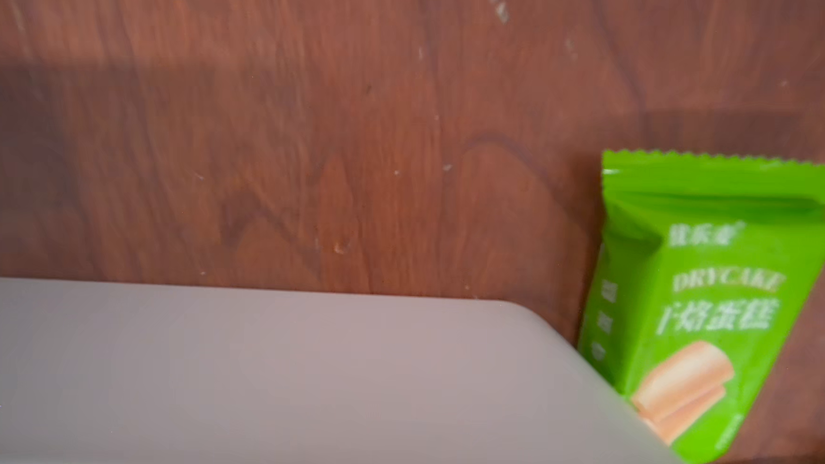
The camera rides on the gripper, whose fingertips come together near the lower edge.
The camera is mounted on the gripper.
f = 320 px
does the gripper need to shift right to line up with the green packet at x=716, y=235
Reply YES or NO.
YES
